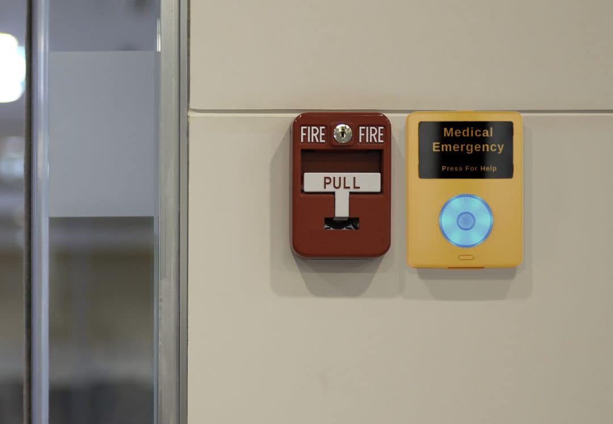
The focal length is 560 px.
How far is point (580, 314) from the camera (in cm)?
53.9
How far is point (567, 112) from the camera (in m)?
0.542
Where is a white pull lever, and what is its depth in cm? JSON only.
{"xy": [342, 187], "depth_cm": 50.8}
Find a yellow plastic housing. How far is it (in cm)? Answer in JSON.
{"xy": [446, 189], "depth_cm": 52.4}
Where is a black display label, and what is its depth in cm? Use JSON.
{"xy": [466, 148], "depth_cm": 52.5}
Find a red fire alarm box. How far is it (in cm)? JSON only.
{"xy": [341, 184], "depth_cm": 50.8}
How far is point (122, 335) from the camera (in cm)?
55.9
